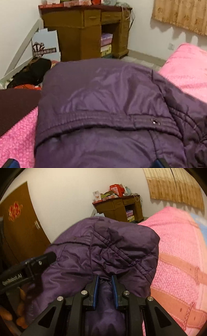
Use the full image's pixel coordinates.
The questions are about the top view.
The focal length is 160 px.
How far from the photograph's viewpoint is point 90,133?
0.369ft

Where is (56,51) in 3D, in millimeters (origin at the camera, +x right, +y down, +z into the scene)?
(-443, -327, 1457)

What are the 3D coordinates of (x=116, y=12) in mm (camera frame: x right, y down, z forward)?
(168, -832, 1696)

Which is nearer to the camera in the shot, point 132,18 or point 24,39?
point 24,39

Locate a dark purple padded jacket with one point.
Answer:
[104, 135]

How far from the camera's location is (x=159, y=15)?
1801mm

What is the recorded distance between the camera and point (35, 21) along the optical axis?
139.2 cm

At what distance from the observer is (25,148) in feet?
0.55

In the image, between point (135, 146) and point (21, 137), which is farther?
point (21, 137)

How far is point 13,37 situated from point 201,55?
1.49 m

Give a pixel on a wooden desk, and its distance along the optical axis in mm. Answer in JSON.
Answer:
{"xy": [86, 29], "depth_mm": 1342}

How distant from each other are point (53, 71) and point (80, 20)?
3.989 ft

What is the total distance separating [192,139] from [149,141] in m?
0.07

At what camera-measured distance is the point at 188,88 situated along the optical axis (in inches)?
15.35

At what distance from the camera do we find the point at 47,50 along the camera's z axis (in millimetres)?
1450

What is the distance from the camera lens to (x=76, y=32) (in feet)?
4.38

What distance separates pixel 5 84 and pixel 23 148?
1331 mm

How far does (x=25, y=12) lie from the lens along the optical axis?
4.122 feet

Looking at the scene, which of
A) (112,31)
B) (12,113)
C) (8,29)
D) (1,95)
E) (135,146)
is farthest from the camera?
(112,31)
